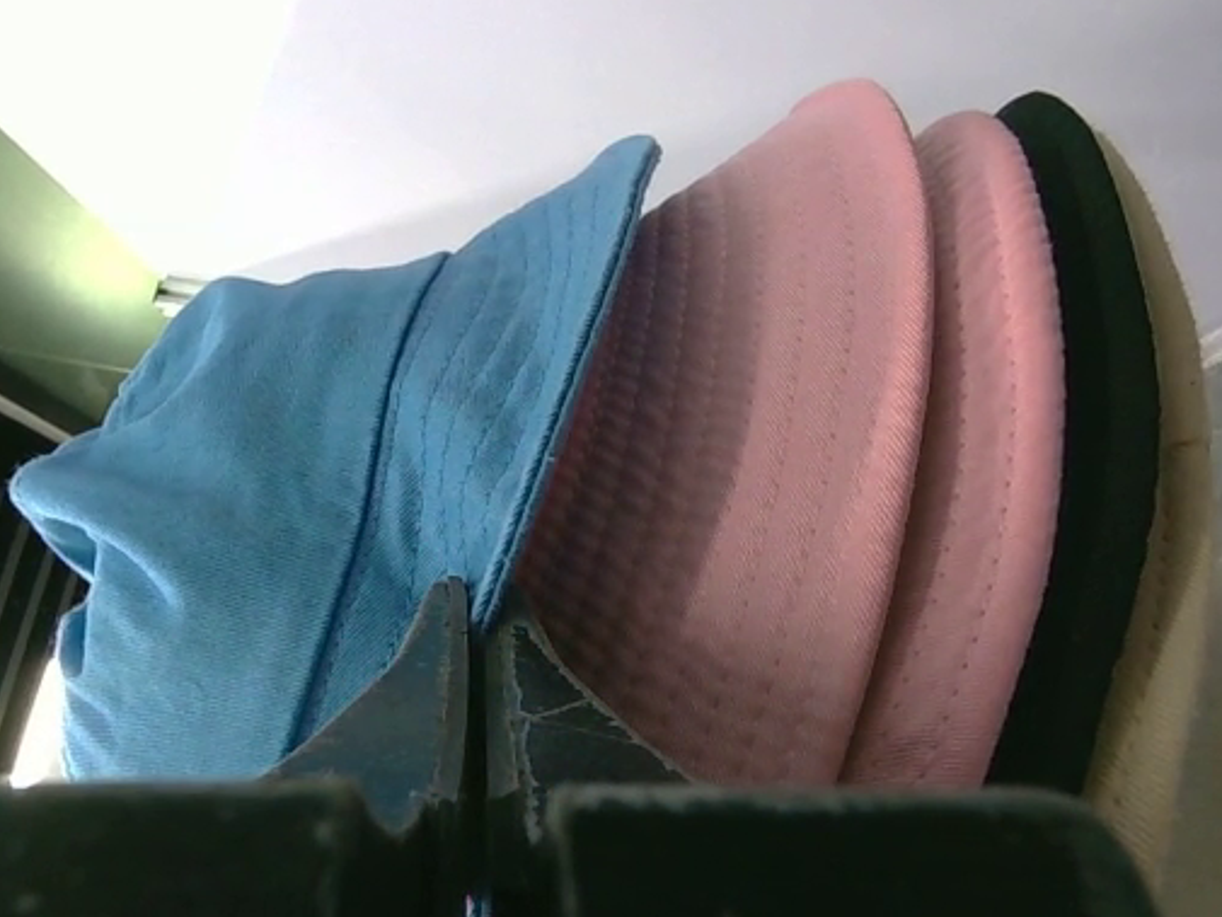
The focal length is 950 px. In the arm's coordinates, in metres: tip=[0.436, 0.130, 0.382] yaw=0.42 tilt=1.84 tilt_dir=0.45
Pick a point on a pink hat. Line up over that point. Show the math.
Pink hat: pixel (715, 550)
Going straight down, the gripper lands at: (484, 613)
Offset right in the picture ≈ 0.011 m
Offset up in the picture ≈ -0.016 m (measured parallel to the ground, though from here the point appears above the landing spot)
Picture right, in the arm's axes = (cos(yaw), sin(yaw)) = (cos(0.42), sin(0.42)) = (0.913, 0.408)
Picture up, in the arm's axes = (-sin(yaw), cos(yaw)) = (-0.408, 0.913)
Move = offset right × picture right + offset up × picture up = 0.011 × (0.913, 0.408) + (-0.016) × (-0.408, 0.913) = (0.017, -0.010) m
New position = tip + move = (0.436, 0.130) + (0.017, -0.010) = (0.453, 0.120) m
Length of the move = √(0.017² + (-0.010)²) = 0.01972 m
Lined up before the move (within 0.02 m)? 0.01972 < 0.02, so yes
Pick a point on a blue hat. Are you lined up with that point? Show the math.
Blue hat: pixel (327, 443)
Going straight down, the gripper lands at: (484, 613)
Offset right in the picture ≈ 0.024 m (measured parallel to the ground, though from here the point appears left of the landing spot)
Offset up in the picture ≈ -0.004 m
Picture right, in the arm's axes = (cos(yaw), sin(yaw)) = (cos(0.42), sin(0.42)) = (0.913, 0.408)
Picture up, in the arm's axes = (-sin(yaw), cos(yaw)) = (-0.408, 0.913)
Move = offset right × picture right + offset up × picture up = 0.024 × (0.913, 0.408) + (-0.004) × (-0.408, 0.913) = (0.024, 0.006) m
New position = tip + move = (0.436, 0.130) + (0.024, 0.006) = (0.460, 0.136) m
Length of the move = √(0.024² + 0.006²) = 0.025 m
Lined up (within 0.02 m)? 0.025 ≥ 0.02, so no
